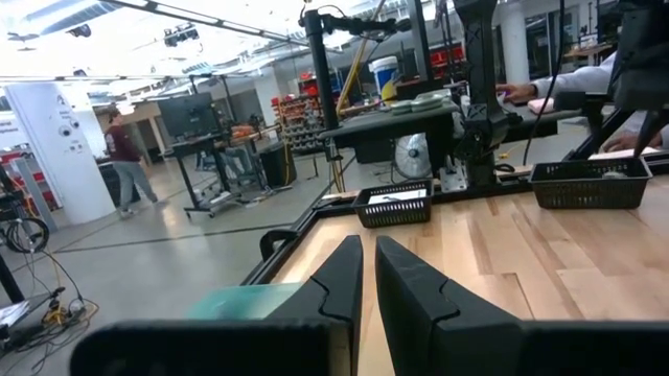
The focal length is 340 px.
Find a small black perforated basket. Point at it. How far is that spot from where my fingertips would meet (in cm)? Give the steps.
Where the fingertips would meet: pixel (368, 250), depth ≈ 11.0 cm
Small black perforated basket: pixel (402, 212), depth ≈ 62.6 cm
Forward = object depth - fingertip depth = 62.6 - 11.0 = 51.6 cm
Right of the fingertips ≈ 11.1 cm
Down from the fingertips ≈ 2.0 cm
Distance = sqrt(forward^2 + right^2 + down^2) = sqrt(51.6^2 + 11.1^2 + 2.0^2) = 52.8 cm
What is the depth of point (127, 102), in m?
4.952
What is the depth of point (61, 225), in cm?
462.2
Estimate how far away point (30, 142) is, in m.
4.134
